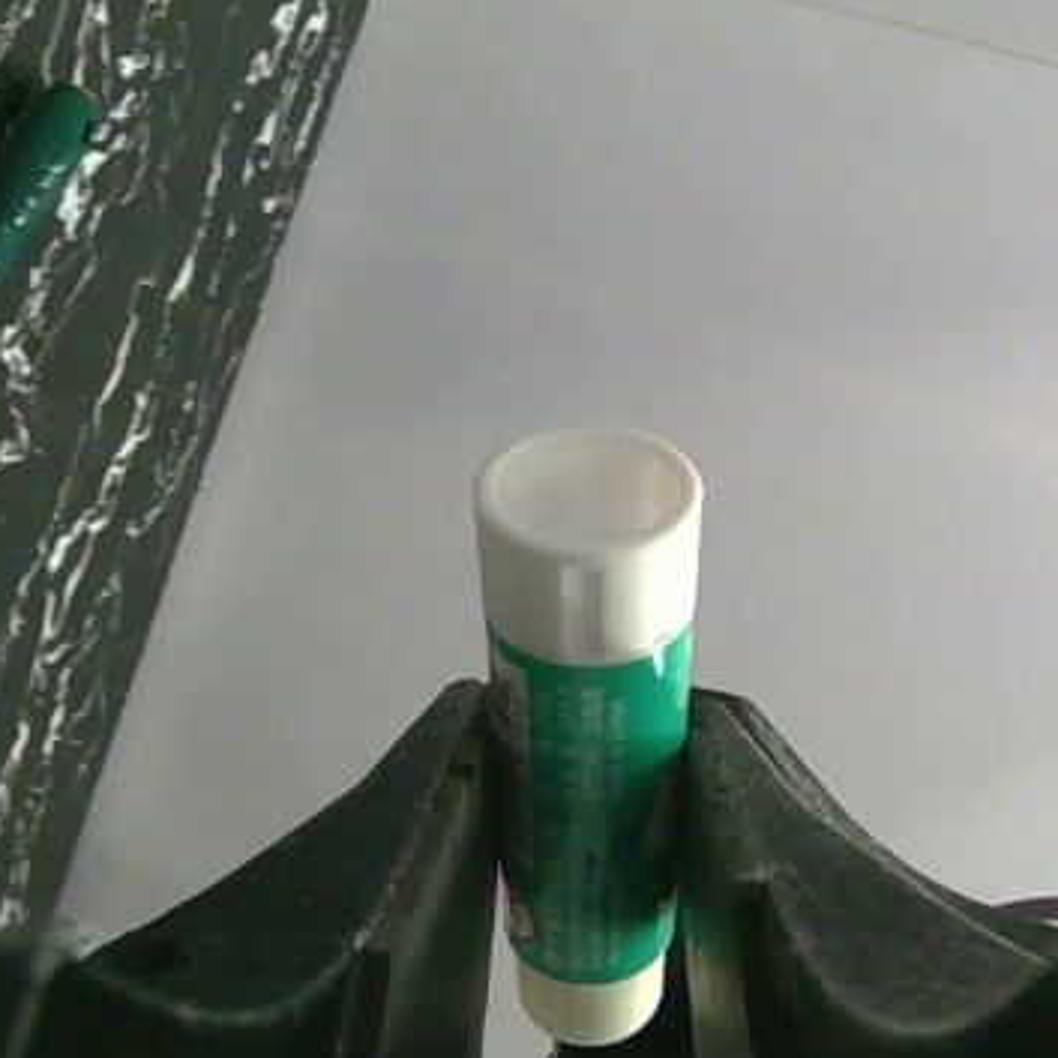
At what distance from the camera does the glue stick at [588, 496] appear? 10.9cm
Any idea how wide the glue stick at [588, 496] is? 1.8cm
